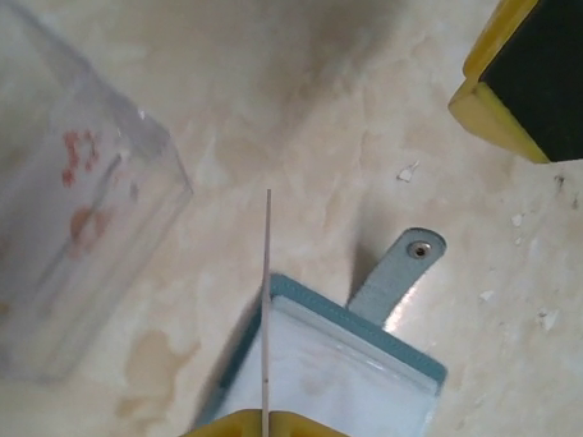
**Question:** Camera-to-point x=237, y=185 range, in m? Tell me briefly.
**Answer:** 0.24 m, roughly.

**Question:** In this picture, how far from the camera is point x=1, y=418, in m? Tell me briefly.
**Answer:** Roughly 0.19 m from the viewpoint.

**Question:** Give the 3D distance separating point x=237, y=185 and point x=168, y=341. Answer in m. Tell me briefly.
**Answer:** They're about 0.08 m apart.

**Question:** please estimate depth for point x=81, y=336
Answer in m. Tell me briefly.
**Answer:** Looks like 0.20 m.

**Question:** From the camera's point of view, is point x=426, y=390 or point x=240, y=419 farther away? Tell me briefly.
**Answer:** Point x=426, y=390 is farther.

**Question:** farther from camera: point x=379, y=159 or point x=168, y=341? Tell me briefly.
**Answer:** It's point x=379, y=159.

